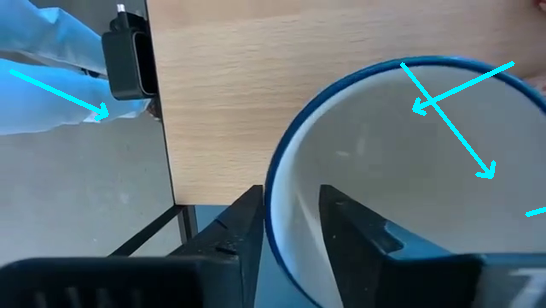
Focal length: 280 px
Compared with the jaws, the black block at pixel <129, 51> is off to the left.
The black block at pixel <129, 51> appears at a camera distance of 178mm.
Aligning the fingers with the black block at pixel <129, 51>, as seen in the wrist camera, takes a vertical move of 55mm up.
